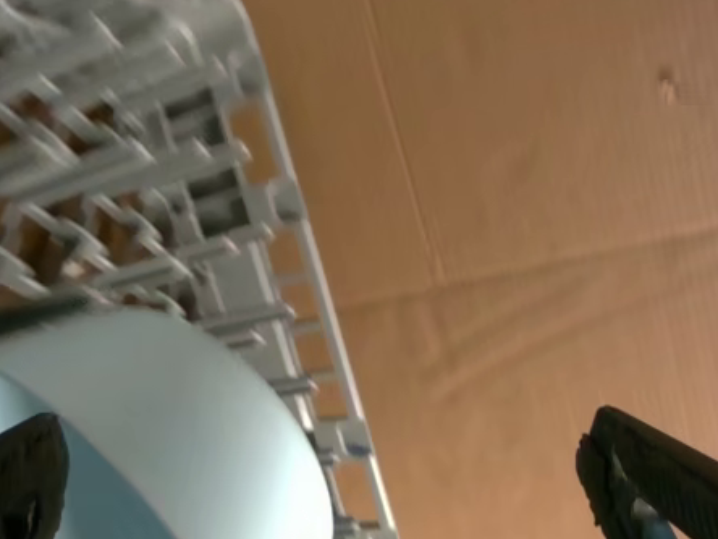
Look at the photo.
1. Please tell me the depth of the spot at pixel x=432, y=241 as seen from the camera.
46.2 cm
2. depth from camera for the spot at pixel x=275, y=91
45.9 cm
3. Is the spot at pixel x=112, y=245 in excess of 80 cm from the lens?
no
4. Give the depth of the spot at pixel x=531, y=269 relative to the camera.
44.8 cm
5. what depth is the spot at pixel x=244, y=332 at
37.6 cm
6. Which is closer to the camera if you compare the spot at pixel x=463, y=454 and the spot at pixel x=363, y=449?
the spot at pixel x=363, y=449
